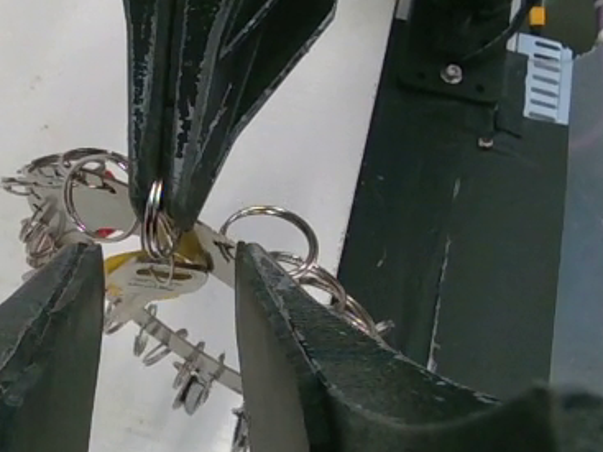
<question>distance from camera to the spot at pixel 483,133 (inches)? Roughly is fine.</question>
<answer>20 inches</answer>
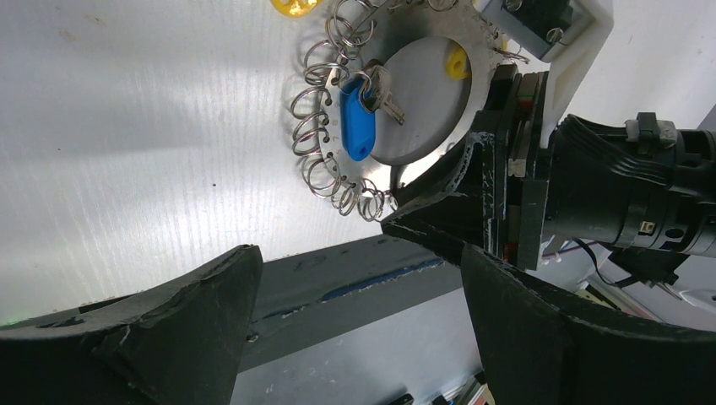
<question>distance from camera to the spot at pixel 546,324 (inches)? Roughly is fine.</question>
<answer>3 inches</answer>
